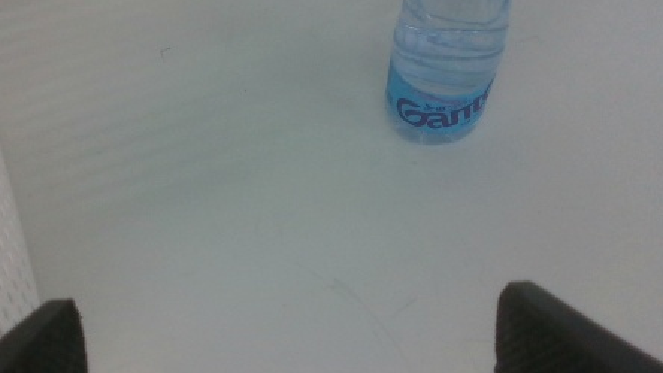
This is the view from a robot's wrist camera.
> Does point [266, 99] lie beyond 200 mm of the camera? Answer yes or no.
yes
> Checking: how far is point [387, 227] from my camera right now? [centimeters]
about 44.0 cm
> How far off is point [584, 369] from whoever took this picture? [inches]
about 3.7 in
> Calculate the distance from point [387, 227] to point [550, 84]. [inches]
about 6.7 in
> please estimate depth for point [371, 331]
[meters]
about 0.402 m
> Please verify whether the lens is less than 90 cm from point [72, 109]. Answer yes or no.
yes
